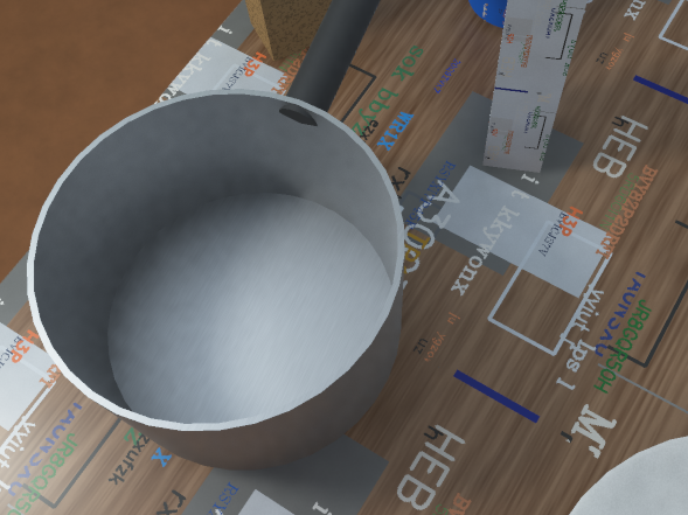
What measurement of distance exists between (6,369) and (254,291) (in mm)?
142

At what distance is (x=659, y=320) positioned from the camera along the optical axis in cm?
43.8

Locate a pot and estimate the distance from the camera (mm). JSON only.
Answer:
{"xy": [231, 259], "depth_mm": 469}

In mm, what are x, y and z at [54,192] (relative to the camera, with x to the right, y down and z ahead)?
(-135, -30, 388)

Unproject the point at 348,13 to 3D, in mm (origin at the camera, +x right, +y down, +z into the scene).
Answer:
(2, -120, 411)

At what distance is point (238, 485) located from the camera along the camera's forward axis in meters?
0.417

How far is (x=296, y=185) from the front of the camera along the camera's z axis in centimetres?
47.1

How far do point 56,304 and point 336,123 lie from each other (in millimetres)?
157

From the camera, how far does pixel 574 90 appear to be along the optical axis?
50.6 centimetres

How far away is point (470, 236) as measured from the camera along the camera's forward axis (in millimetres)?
468

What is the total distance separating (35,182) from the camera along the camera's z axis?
144.2 centimetres

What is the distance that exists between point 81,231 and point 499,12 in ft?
0.932

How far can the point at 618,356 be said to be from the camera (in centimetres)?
43.1

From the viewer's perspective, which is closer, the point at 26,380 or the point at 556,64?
the point at 556,64

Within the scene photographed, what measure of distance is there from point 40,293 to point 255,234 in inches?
5.36

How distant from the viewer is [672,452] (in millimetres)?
386
